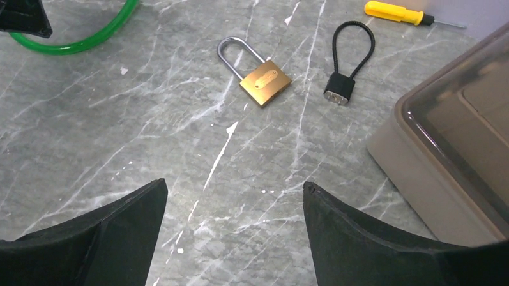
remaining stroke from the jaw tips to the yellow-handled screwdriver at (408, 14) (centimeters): 33.4
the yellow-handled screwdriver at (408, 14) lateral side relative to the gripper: right
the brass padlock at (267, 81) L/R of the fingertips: right
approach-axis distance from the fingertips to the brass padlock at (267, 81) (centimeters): 22.9
